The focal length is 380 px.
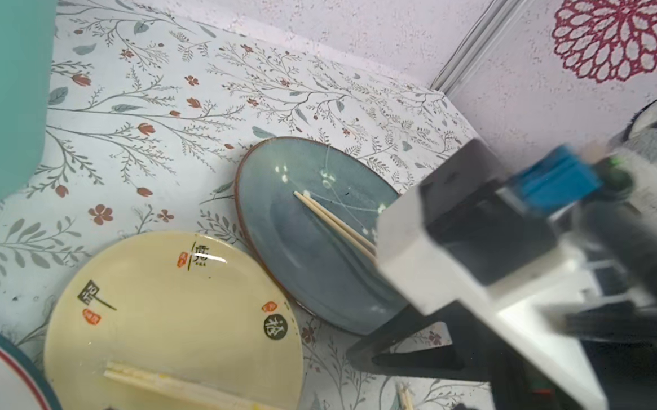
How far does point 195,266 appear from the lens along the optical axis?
0.254m

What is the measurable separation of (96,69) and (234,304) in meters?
0.251

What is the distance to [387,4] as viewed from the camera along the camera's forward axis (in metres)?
0.685

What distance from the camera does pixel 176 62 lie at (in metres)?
0.410

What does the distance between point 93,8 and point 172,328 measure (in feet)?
1.178

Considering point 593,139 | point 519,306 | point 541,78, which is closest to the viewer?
point 519,306

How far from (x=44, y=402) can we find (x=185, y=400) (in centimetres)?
6.8

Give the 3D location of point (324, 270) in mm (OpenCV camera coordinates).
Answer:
(-5, 51, 312)

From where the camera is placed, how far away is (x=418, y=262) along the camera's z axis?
118mm

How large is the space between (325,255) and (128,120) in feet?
0.672

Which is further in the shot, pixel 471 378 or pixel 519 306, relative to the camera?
pixel 471 378

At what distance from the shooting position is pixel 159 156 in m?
0.314

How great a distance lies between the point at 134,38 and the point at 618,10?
0.747 m

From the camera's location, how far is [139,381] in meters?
0.198

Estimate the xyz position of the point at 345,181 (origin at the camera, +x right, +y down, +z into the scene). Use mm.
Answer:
(16, -23, 410)

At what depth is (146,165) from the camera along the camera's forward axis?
0.300 meters

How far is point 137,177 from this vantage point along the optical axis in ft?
0.944

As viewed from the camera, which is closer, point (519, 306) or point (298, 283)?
point (519, 306)

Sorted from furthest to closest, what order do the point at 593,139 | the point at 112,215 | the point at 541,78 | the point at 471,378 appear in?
1. the point at 541,78
2. the point at 593,139
3. the point at 112,215
4. the point at 471,378

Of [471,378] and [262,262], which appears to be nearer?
[471,378]

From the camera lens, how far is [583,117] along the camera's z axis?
706mm

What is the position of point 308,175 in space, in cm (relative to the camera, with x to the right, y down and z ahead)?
(-2.3, -2.7, 38.1)

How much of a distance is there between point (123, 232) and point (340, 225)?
18.7cm
